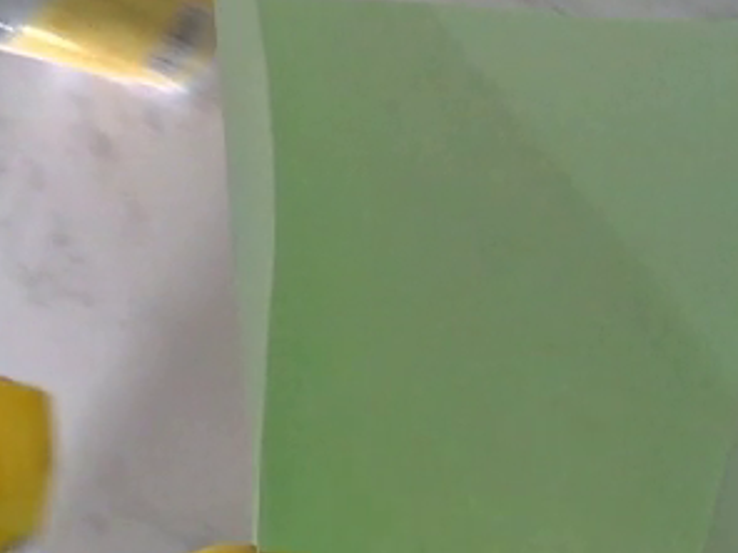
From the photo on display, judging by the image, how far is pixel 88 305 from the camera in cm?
34.7

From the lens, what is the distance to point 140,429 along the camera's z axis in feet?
0.986

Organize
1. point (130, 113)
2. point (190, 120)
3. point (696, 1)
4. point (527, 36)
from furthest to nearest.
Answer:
point (130, 113)
point (190, 120)
point (696, 1)
point (527, 36)

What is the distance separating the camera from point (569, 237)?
117 millimetres

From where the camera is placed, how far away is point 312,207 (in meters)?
0.110

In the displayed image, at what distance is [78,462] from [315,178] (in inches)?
9.84

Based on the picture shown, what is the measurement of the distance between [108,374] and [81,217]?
0.075 meters

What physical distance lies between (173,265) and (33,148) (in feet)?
0.505

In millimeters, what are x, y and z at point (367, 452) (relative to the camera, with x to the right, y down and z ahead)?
(0, 20, 117)

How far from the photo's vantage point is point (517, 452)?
0.407ft

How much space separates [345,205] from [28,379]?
30.0 centimetres

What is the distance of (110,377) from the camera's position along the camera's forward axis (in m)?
0.322

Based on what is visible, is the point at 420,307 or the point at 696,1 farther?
the point at 696,1

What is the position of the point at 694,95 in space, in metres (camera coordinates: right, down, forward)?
(0.037, -0.021, 0.116)

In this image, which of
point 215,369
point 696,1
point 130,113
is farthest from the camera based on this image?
point 130,113

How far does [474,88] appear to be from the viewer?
0.365 feet

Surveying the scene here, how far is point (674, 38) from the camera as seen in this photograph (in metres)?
0.114

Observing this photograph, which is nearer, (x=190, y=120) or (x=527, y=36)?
(x=527, y=36)

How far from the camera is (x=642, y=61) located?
0.114 metres

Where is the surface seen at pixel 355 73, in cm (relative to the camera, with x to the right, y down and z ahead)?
(-0.2, -2.3, 11.0)

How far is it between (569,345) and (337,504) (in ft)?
0.110

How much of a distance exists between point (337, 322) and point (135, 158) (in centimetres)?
24.5

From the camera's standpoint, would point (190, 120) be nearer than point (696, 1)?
No
